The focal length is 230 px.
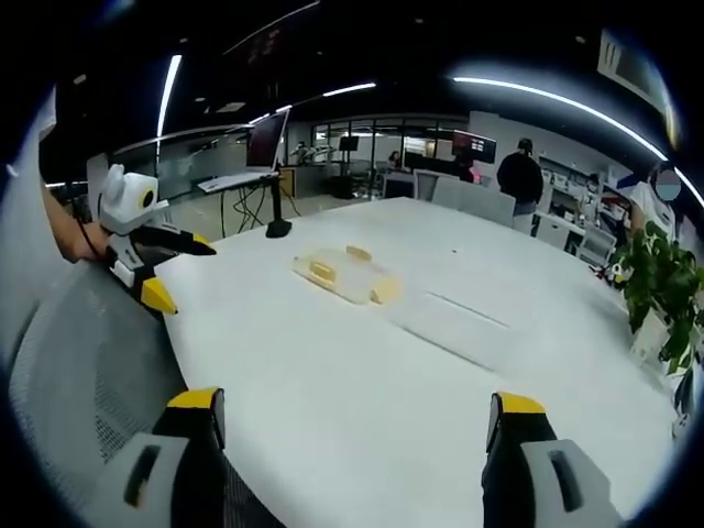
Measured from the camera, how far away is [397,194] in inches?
160.63

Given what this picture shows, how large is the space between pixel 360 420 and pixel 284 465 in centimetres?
8.1

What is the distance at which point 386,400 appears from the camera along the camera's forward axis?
0.669 feet

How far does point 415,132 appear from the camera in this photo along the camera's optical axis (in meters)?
4.45

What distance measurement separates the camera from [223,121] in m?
3.98

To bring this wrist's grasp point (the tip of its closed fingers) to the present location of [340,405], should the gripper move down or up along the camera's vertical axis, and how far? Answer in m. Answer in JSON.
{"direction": "down", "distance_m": 0.063}

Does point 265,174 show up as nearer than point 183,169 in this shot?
Yes

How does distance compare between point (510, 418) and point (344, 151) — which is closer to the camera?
point (510, 418)

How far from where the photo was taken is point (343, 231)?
623mm

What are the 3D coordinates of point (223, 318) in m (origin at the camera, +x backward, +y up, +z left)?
(-0.293, -0.053, 0.186)

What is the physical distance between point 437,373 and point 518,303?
259 millimetres

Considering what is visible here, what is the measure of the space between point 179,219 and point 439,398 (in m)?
4.41

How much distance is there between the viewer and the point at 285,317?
1.010 feet

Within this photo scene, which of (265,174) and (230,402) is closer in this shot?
(230,402)

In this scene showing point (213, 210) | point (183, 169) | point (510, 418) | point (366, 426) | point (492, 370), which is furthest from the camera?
point (183, 169)

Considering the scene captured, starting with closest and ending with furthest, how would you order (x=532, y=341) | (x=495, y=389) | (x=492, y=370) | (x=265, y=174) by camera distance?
(x=495, y=389), (x=492, y=370), (x=532, y=341), (x=265, y=174)

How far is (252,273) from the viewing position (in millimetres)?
407

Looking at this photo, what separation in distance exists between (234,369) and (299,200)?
4611 millimetres

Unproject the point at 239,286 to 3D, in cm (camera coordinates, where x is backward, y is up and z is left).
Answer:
(-36.7, -0.9, 19.8)

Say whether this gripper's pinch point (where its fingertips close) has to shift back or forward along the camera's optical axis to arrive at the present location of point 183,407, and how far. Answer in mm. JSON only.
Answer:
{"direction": "back", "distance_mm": 59}

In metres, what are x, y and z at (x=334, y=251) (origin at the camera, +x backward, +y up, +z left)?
(-0.488, 0.064, 0.040)

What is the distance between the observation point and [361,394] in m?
0.21

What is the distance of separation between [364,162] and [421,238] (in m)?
5.11

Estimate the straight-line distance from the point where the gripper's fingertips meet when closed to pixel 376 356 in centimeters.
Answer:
13.2

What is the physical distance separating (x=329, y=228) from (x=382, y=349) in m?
0.46

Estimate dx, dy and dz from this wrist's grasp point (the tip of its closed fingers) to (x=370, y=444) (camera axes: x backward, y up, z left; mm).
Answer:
(-35, -85, -3)

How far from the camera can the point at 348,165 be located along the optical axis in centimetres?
475.6
